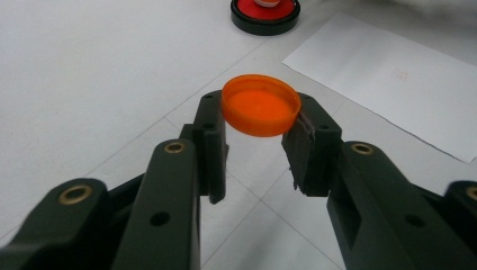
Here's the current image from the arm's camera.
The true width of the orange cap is 3.2 cm.
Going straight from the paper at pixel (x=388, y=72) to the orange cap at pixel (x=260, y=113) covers 16.4 cm.
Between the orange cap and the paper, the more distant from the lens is the paper.
